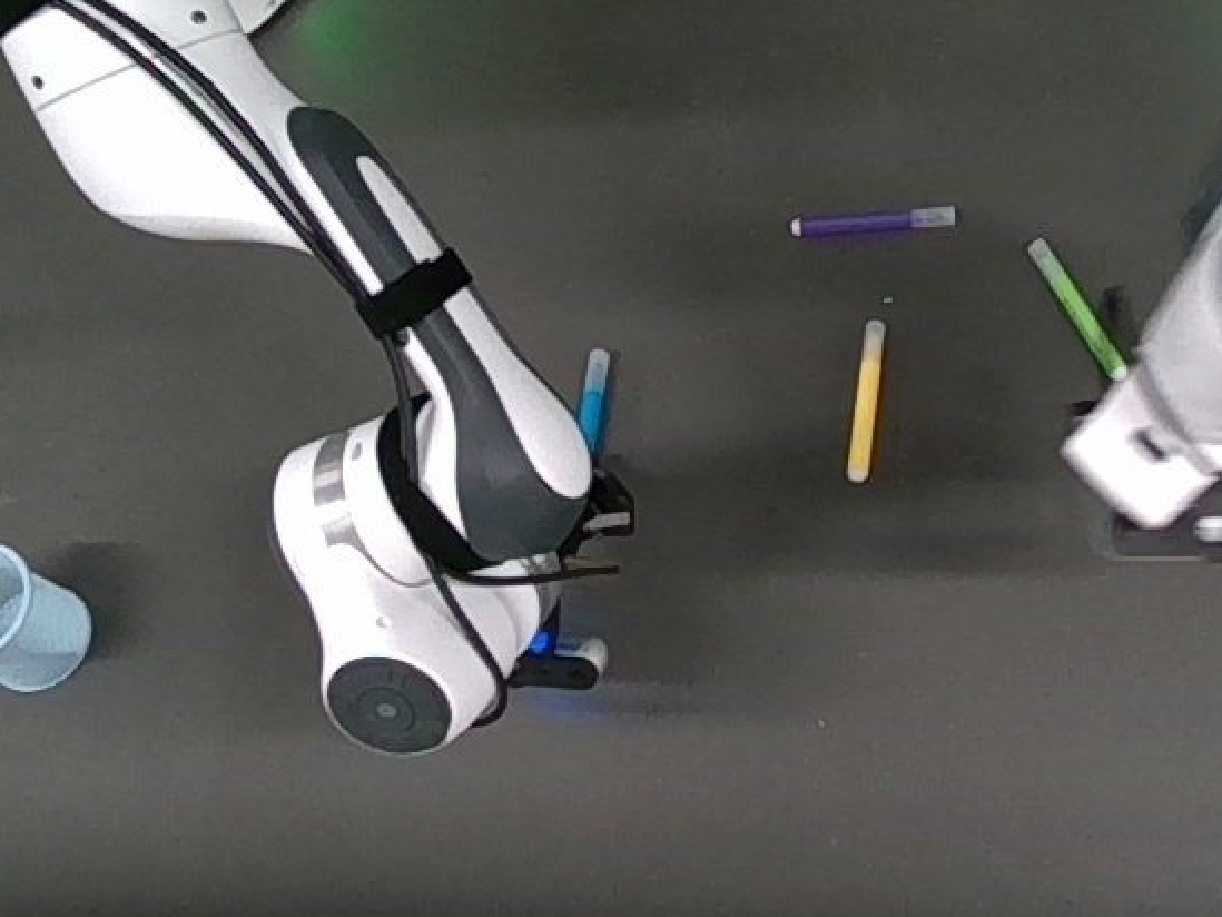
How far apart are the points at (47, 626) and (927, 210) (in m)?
0.738
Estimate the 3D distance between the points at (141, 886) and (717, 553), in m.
0.466
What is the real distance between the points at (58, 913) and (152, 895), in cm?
6.5
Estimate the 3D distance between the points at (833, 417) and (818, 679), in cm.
20.4
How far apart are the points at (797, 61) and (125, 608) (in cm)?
68.8
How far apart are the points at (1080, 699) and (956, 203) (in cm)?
41.0
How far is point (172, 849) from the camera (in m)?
1.023
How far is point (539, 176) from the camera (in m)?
1.209
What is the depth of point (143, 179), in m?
0.693
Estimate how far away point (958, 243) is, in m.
1.170
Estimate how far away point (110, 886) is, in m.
1.015
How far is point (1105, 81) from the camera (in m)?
1.217
